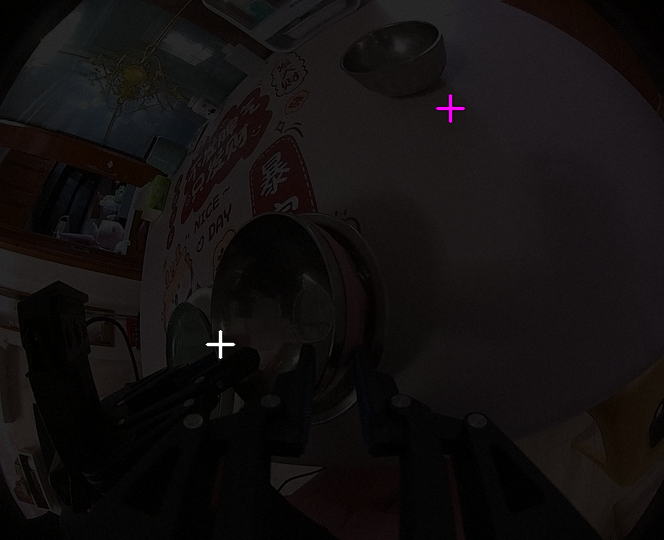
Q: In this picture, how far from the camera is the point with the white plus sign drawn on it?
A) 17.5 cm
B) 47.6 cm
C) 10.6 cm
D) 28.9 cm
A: A
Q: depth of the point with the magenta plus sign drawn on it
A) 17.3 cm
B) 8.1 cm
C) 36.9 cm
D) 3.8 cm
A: A
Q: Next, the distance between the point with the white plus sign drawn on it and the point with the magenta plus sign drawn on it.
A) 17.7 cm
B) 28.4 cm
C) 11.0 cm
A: B
